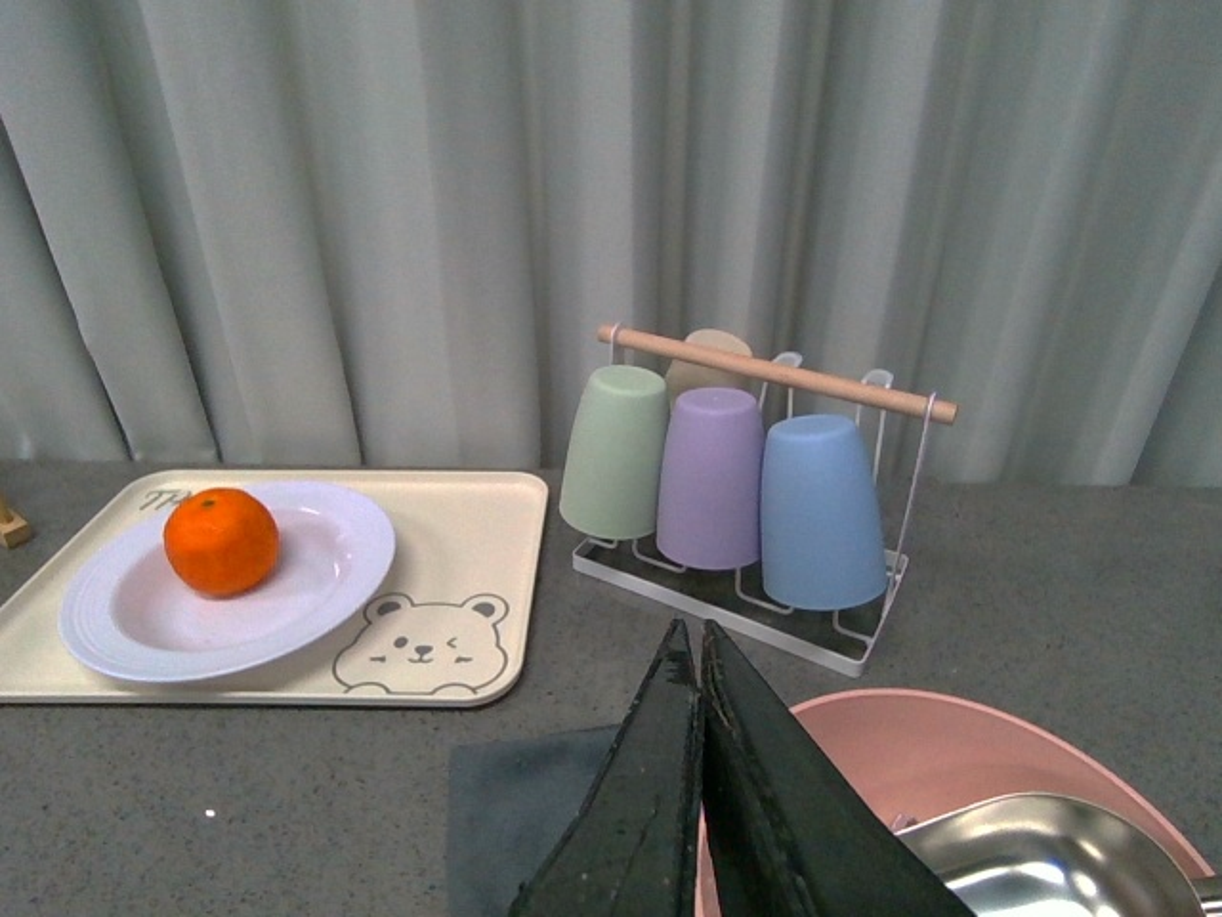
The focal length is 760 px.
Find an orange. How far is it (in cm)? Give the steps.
Location: (222, 535)
Opposite edges: (198, 493), (245, 589)
Apparent span = sqrt((245 - 198)^2 + (589 - 493)^2) = 107 px
Real span: about 7.9 cm
Distance = focal length * real span / apparent span = 760 * 7.9 / 107 = 56.1 cm
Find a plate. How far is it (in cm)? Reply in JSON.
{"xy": [134, 621], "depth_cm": 52.5}
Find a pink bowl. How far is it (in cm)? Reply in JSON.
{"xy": [923, 755], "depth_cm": 35.8}
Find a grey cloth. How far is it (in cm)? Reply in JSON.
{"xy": [520, 791], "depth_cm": 41.3}
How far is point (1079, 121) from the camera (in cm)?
57.1
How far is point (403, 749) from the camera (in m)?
0.451
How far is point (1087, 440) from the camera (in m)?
0.721
